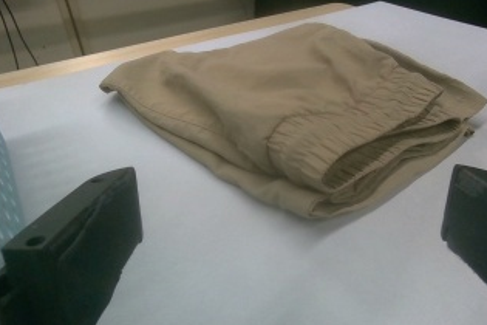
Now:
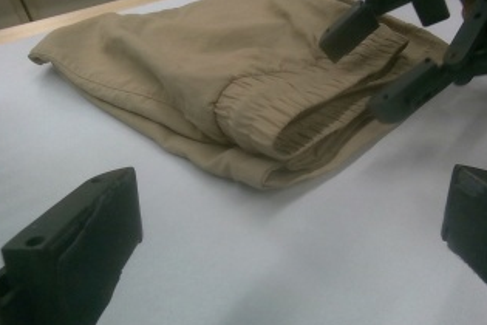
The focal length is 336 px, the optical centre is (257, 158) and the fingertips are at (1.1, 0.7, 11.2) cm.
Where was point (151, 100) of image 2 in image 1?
[207, 130]
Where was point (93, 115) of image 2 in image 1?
[153, 140]
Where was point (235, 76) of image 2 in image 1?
[287, 115]
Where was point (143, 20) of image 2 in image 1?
[198, 59]
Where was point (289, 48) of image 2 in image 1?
[331, 91]
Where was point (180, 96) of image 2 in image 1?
[236, 130]
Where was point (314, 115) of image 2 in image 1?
[355, 154]
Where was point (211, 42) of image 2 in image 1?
[259, 81]
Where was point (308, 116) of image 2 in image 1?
[350, 155]
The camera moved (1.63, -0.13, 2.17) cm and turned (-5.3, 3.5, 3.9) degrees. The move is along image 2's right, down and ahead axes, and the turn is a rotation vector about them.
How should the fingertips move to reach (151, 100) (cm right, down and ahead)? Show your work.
Same point in image 1: (207, 130)
Lens distortion: small
Corrected for the turn = (207, 130) rotated by (5.3, -3.5, -3.9) degrees = (182, 102)
Shift in x = 182 - 151 = 31 px
Pixels from centre = 182 - 257 = -75 px
Depth = (focal length · move right - pixels from centre · move ahead) / shift = (336 · 1.63 - (-75) · 2.17) / 31 = (547.68 - (-162.75)) / 31 = 710.43 / 31 = 22.9 cm
Right of the camera = (x - centre x) · depth / focal length = (151 - 257) · 22.9 / 336 = -7.2 cm
Down from the camera = (y - centre y) · depth / focal length = (100 - 158) · 22.9 / 336 = -4.0 cm
Offset = (right, down, depth) - fingertips = (-7.2, -4.0, 22.9) - (1.1, 0.7, 11.2) = (-8.3, -4.7, 11.7) cm
Between the fingers? no
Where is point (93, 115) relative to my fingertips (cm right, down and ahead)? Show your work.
Same point in image 1: (153, 140)
Lens distortion: small
Corrected for the turn = (153, 140) rotated by (5.3, -3.5, -3.9) degrees = (127, 116)
Shift in x = 127 - 93 = 34 px
Pixels from centre = 127 - 257 = -130 px
Depth = (focal length · move right - pixels from centre · move ahead) / shift = (336 · 1.63 - (-130) · 2.17) / 34 = (547.68 - (-282.1)) / 34 = 829.78 / 34 = 24.4 cm
Right of the camera = (x - centre x) · depth / focal length = (93 - 257) · 24.4 / 336 = -11.9 cm
Down from the camera = (y - centre y) · depth / focal length = (115 - 158) · 24.4 / 336 = -3.1 cm
Offset = (right, down, depth) - fingertips = (-11.9, -3.1, 24.4) - (1.1, 0.7, 11.2) = (-13.0, -3.8, 13.2) cm
Between the fingers? no
